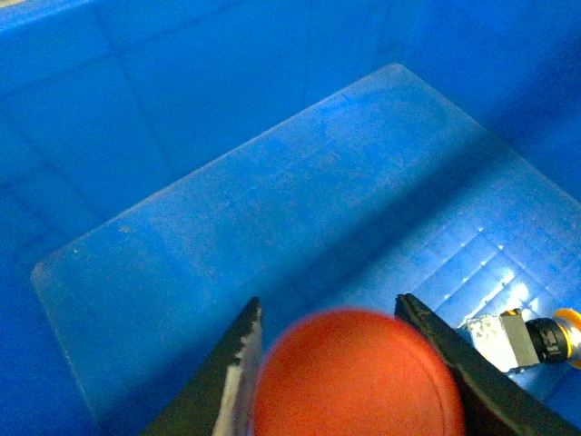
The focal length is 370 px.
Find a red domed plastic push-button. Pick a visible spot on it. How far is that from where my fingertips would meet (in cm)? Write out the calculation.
Where the fingertips would meet: at (331, 311), depth ≈ 10.0 cm
Red domed plastic push-button: at (354, 372), depth ≈ 6.9 cm
Forward = object depth − fingertip depth = 6.9 − 10.0 = -3.1 cm
Right of the fingertips ≈ 0.2 cm
Down from the fingertips ≈ 0.5 cm
Distance = √(forward² + right² + down²) = √((-3.1)² + 0.2² + 0.5²) = 3.1 cm
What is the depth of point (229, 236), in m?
0.294
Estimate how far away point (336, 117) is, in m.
0.353
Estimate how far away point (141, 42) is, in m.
0.197
